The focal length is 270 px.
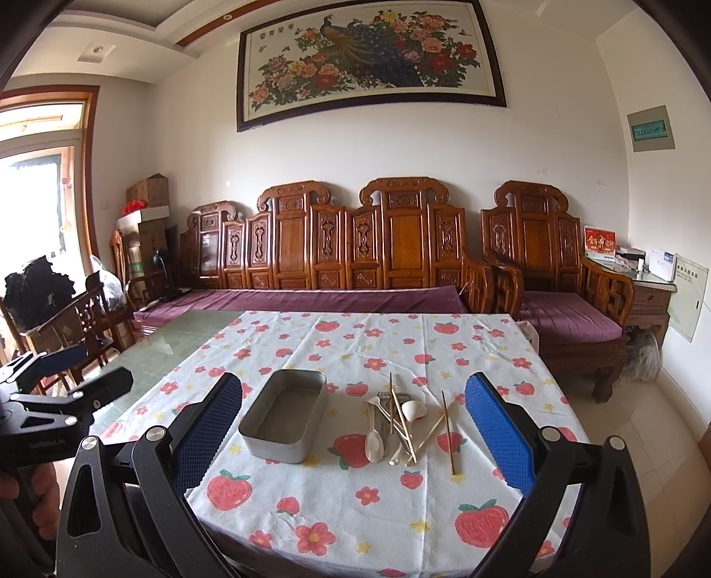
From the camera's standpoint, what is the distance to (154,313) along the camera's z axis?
1400 millimetres

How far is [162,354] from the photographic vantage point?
0.741m

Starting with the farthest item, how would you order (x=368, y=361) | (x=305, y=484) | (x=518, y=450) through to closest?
1. (x=368, y=361)
2. (x=305, y=484)
3. (x=518, y=450)

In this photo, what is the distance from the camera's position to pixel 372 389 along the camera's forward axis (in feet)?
1.888

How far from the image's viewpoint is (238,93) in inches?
57.25

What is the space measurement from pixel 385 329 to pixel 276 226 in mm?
1183

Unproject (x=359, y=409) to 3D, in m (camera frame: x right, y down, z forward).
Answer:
(0.011, 0.218, 0.519)

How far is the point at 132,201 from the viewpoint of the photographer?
1689 mm

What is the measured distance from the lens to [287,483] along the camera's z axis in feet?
1.151

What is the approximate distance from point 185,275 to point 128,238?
0.611 meters

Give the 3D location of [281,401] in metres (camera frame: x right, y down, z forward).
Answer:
(-0.155, 0.217, 0.545)

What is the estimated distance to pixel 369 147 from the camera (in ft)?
4.835

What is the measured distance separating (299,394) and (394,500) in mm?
318

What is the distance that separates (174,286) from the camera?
1.881 m

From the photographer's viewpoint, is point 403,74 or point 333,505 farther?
point 403,74

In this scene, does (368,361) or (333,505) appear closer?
(333,505)

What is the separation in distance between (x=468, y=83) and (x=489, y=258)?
1.112m
